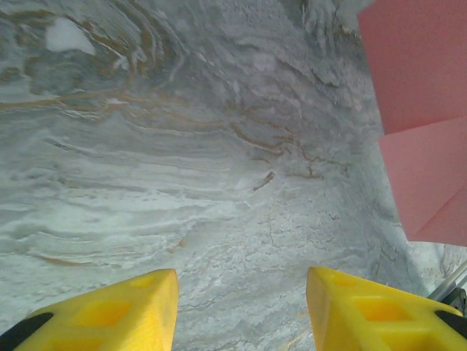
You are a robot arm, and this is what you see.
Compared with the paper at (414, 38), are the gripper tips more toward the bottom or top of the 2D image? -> bottom
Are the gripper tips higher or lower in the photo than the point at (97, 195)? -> lower
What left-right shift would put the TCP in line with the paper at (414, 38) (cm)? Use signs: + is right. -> 12.7
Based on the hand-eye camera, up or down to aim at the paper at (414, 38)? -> up
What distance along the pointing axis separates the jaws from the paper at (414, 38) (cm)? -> 16.5
